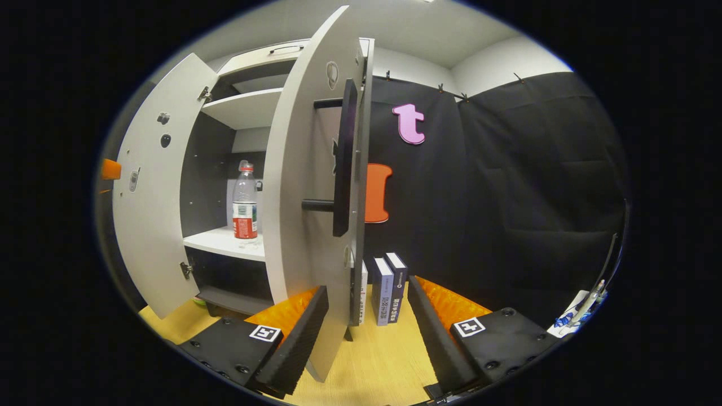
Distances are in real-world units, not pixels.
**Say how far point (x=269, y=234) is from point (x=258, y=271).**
Point (x=269, y=234) and point (x=258, y=271) are 26.6 inches apart.

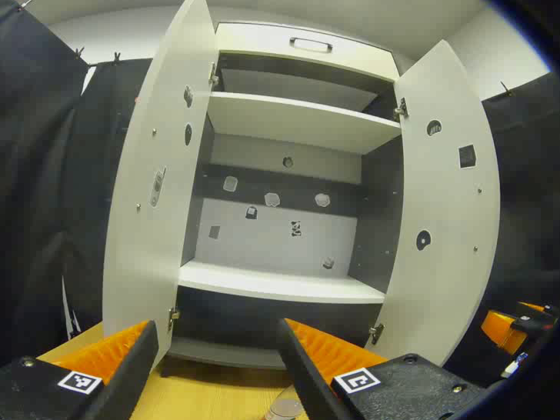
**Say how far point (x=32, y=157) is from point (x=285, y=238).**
Point (x=32, y=157) and point (x=285, y=238) are 36.4 inches apart.

